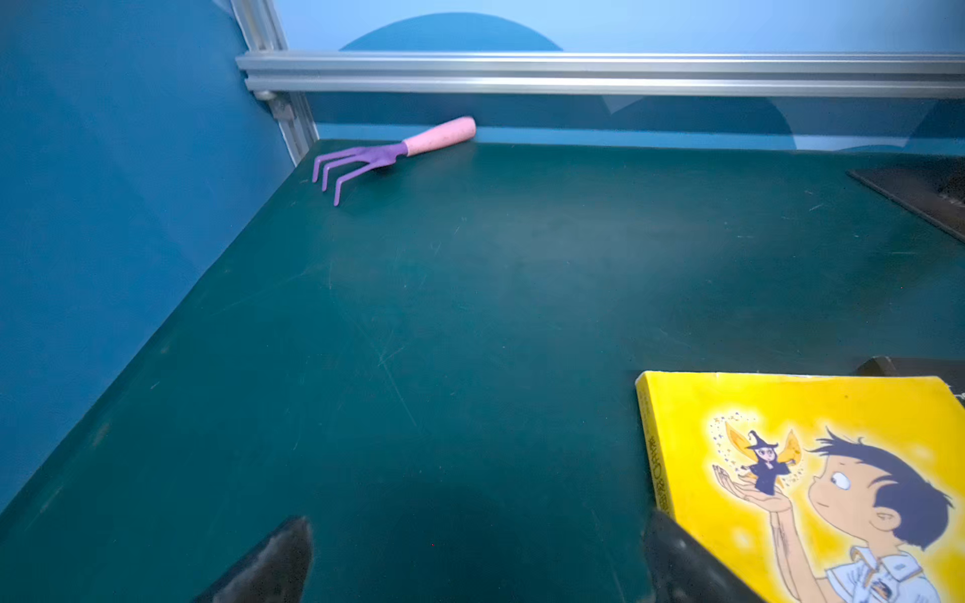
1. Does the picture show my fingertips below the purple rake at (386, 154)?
Yes
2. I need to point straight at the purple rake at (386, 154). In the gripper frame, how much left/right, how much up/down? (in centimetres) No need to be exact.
Left by 10 cm, then up by 6 cm
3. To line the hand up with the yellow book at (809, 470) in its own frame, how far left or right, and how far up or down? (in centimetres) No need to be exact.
Right by 16 cm, then down by 5 cm
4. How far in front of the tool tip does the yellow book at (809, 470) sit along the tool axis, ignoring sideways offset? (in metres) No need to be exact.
0.05 m
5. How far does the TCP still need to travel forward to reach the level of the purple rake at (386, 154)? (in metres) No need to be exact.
0.34 m
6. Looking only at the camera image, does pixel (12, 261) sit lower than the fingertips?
No
